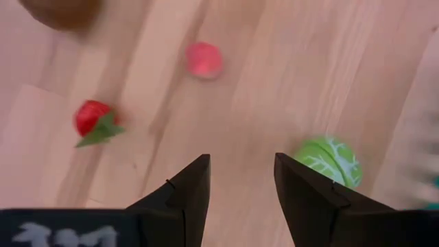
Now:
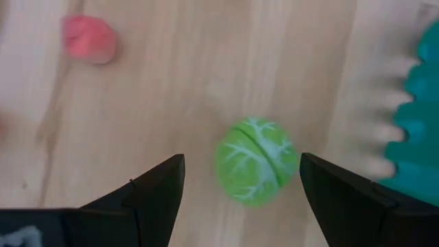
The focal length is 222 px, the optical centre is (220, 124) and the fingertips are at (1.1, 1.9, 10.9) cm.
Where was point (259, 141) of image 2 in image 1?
[335, 158]
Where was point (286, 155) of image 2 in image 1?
[354, 171]
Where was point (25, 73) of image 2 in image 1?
[148, 80]
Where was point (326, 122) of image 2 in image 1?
[384, 147]
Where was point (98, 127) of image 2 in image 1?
[196, 128]
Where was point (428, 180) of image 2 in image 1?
out of view
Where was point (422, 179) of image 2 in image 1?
out of view
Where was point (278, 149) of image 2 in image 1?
[349, 165]
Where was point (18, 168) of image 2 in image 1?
[132, 152]
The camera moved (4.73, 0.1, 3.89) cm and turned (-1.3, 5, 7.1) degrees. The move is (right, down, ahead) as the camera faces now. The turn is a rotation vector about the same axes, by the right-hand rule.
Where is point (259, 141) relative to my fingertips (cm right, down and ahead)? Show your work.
Same point in image 1: (335, 158)
Lens distortion: small
Without the rotation = (335, 158) rotated by (1.3, -5, -7.1) degrees = (314, 139)
Parallax in x = 314 - 259 = 55 px
Pixels from centre = 314 - 220 = 94 px
Depth = (focal length * move right - pixels from centre * move ahead) / parallax = (222 * 4.73 - 94 * 3.89) / 55 = (1050.06 - 365.66) / 55 = 684.4 / 55 = 12.4 cm
Right of the camera = (x - centre x) * depth / focal length = (259 - 220) * 12.4 / 222 = 2.2 cm
Down from the camera = (y - centre y) * depth / focal length = (141 - 124) * 12.4 / 222 = 0.9 cm
Offset = (right, down, depth) - fingertips = (2.2, 0.9, 12.4) - (1.1, 1.9, 10.9) = (1.1, -1.0, 1.5) cm
Between the fingers? no
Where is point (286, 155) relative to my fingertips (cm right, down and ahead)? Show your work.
Same point in image 1: (354, 171)
Lens distortion: small
Without the rotation = (354, 171) rotated by (1.3, -5, -7.1) degrees = (333, 149)
Parallax in x = 333 - 286 = 47 px
Pixels from centre = 333 - 220 = 113 px
Depth = (focal length * move right - pixels from centre * move ahead) / parallax = (222 * 4.73 - 113 * 3.89) / 47 = (1050.06 - 439.57) / 47 = 610.49 / 47 = 13.0 cm
Right of the camera = (x - centre x) * depth / focal length = (286 - 220) * 13.0 / 222 = 3.9 cm
Down from the camera = (y - centre y) * depth / focal length = (155 - 124) * 13.0 / 222 = 1.8 cm
Offset = (right, down, depth) - fingertips = (3.9, 1.8, 13.0) - (1.1, 1.9, 10.9) = (2.8, -0.1, 2.1) cm
Between the fingers? no
